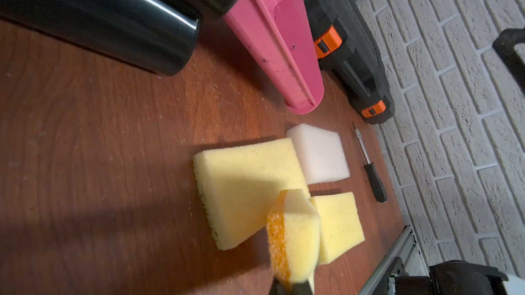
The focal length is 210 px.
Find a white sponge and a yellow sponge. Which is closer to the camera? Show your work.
White sponge: at (318, 144), depth ≈ 27.8 cm
Yellow sponge: at (293, 217), depth ≈ 8.5 cm
Compare the depths: 8.5 < 27.8
Closer: yellow sponge
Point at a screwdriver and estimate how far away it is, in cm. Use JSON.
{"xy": [376, 183], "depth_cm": 46.1}
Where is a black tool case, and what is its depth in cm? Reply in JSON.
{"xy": [355, 62], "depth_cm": 45.4}
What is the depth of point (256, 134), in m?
0.228
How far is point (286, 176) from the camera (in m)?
0.214
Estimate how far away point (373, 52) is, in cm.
56.3
